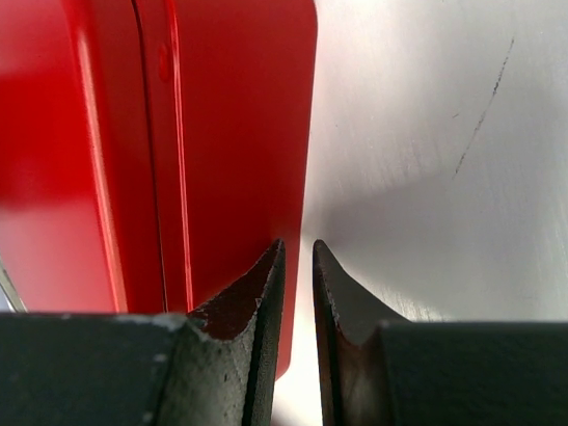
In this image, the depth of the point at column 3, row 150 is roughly sixteen centimetres.
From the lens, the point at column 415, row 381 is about three centimetres away.
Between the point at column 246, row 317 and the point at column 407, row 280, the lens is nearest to the point at column 246, row 317.
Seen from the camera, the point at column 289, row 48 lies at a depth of twelve centimetres.
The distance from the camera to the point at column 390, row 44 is twelve centimetres.
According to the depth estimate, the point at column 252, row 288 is ten centimetres from the camera.
